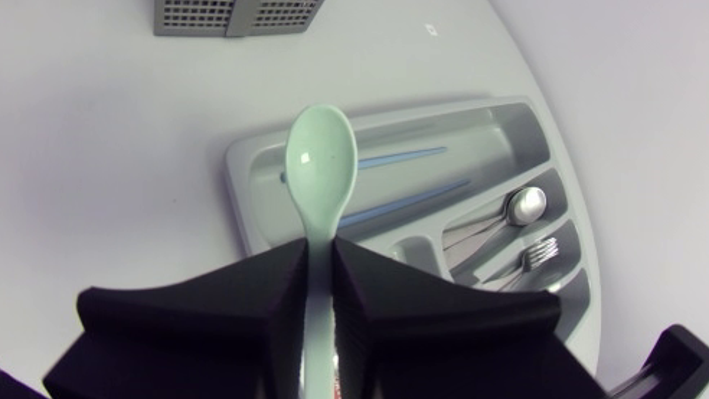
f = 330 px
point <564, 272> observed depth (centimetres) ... 32.0
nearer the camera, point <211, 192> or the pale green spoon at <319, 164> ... pale green spoon at <319, 164>
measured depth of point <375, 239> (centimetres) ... 21.1
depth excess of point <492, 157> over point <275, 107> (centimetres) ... 11.9
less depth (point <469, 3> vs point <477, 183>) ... point <477, 183>
